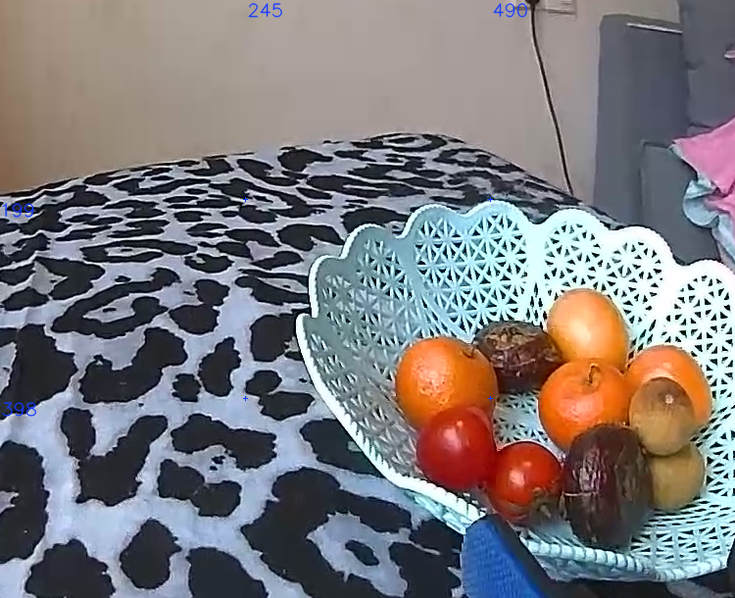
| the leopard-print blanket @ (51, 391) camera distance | 0.241 m |
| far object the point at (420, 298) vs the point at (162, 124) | The point at (162, 124) |
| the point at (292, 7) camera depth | 1.121 m |
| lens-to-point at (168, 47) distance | 1.086 m |
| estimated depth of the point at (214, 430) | 0.230 m |
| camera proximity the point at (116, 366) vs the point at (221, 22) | The point at (116, 366) |
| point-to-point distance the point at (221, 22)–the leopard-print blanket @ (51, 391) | 1.052 m |
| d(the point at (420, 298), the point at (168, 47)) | 1.033 m |
